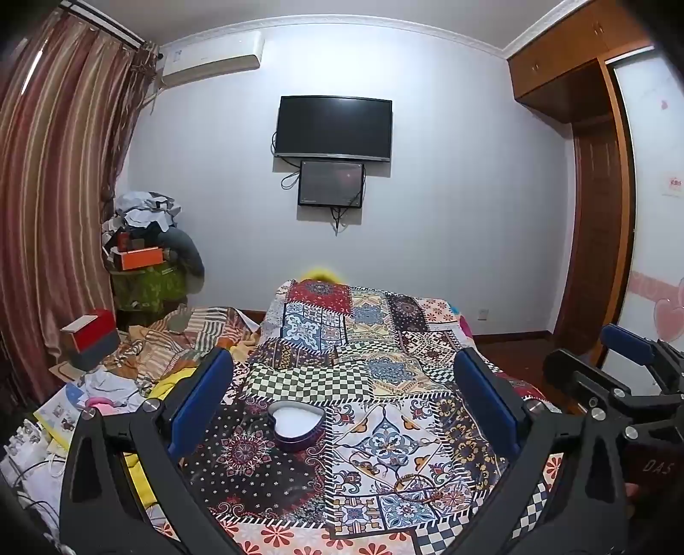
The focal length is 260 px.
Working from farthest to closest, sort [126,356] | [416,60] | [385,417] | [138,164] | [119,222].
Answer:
[138,164]
[416,60]
[119,222]
[126,356]
[385,417]

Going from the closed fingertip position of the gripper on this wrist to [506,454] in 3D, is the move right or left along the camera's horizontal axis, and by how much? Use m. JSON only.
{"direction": "right", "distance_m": 0.053}

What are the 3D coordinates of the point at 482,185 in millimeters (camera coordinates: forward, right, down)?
(1626, 1003, -642)

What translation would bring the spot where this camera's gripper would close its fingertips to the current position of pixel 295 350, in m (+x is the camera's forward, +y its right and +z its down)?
(0.598, -0.136, 0.183)

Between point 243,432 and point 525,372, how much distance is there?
1912mm

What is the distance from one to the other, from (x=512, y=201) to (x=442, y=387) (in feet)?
5.809

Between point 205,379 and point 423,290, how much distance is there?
6.015 feet

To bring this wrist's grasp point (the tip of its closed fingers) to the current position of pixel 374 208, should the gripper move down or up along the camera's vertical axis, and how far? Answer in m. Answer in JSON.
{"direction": "up", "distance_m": 0.469}

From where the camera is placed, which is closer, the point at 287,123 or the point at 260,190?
the point at 287,123

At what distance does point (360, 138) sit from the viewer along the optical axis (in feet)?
4.904

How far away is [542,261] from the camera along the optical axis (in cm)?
176.6

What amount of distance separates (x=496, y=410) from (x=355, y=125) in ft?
5.646

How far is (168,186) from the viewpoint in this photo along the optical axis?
5.171 ft

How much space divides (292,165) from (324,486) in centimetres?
168.2

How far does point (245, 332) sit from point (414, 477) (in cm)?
97.6

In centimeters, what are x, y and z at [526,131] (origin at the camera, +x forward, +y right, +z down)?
(151.6, 150.4, -117.5)

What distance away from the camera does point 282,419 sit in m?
0.394

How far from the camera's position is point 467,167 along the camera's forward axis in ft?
5.237

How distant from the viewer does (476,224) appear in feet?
5.550

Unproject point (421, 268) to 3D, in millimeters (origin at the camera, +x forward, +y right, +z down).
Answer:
(1765, 546, -46)

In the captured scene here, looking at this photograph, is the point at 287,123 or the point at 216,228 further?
the point at 216,228

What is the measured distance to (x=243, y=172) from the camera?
158.6cm

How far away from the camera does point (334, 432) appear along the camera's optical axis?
1.301ft

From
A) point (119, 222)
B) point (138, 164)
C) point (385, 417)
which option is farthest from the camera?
point (138, 164)

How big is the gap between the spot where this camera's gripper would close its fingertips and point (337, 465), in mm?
317

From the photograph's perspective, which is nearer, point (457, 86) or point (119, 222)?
point (119, 222)

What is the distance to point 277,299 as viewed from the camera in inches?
37.66
